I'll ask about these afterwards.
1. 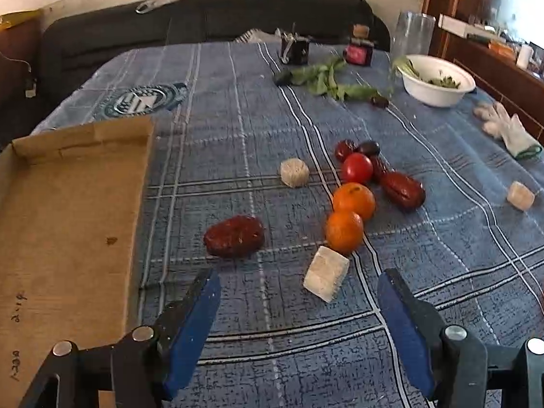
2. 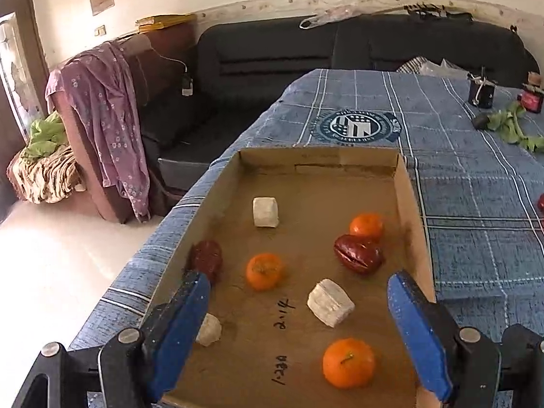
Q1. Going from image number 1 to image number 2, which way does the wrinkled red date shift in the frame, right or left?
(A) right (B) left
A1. A

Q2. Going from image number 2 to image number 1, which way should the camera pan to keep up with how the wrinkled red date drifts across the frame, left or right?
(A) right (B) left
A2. B

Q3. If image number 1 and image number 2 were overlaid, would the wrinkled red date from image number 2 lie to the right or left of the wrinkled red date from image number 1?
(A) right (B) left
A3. A

